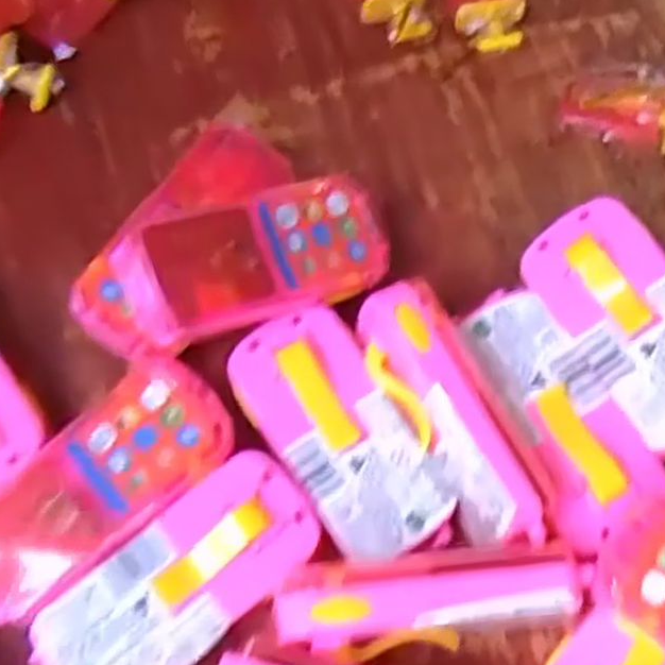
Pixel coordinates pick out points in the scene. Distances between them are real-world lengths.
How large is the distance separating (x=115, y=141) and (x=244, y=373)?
132 mm

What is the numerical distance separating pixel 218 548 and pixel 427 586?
73 mm

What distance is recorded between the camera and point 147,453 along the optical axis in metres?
0.286

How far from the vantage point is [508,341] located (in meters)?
0.302

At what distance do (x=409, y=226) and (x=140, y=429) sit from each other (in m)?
0.139

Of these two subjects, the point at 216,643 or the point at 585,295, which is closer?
the point at 216,643

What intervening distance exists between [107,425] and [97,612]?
2.49 inches

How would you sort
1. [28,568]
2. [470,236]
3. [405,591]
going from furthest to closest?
[470,236], [28,568], [405,591]

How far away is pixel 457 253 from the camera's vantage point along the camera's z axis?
0.343 metres

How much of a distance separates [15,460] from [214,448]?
70 mm

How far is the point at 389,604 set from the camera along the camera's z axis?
0.247m

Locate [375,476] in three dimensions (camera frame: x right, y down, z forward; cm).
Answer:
(1.5, 5.1, 28.5)

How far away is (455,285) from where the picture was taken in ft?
1.117

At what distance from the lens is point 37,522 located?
281 millimetres

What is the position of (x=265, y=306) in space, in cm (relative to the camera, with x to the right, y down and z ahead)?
(-2.4, -0.9, 29.1)

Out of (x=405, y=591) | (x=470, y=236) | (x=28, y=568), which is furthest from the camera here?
(x=470, y=236)

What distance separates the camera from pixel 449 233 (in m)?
0.345

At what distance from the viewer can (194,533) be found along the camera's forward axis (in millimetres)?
280

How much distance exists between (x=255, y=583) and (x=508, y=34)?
25.4cm

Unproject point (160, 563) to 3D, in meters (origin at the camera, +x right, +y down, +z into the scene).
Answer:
(-0.058, 0.079, 0.277)

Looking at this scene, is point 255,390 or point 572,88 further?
point 572,88

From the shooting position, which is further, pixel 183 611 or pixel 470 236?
pixel 470 236
